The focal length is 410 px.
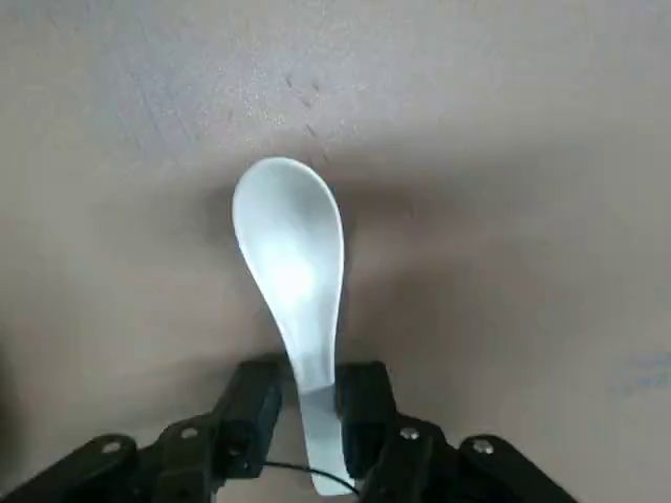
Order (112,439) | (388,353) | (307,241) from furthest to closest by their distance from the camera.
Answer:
(388,353)
(307,241)
(112,439)

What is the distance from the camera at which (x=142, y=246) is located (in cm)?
15.2

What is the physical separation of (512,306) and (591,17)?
0.10 metres

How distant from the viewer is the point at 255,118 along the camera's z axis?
139 millimetres

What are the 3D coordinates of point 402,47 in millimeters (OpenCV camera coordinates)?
(21, -69, 133)

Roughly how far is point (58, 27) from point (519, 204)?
0.17 metres

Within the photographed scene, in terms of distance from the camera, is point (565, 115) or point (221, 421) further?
point (565, 115)

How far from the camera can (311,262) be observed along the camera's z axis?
0.14 meters

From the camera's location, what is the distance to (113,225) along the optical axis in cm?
15.0

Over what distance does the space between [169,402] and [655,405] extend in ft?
0.66

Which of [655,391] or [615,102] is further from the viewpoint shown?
[655,391]

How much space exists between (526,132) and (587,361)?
9.5 cm

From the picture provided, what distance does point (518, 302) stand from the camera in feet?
0.51

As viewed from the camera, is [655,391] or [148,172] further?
[655,391]

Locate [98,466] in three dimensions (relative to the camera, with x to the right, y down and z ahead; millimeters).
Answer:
(-52, 46, 87)

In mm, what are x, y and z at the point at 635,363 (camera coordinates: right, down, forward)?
(119, 43, 162)

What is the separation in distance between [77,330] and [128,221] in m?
0.05

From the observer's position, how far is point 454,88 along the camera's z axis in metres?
0.14

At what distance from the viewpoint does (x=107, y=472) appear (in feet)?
0.29

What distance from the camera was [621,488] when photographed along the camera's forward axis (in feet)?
0.58

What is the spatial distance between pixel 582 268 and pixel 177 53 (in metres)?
0.16

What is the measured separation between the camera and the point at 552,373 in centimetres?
16.3

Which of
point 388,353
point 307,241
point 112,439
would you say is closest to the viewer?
point 112,439
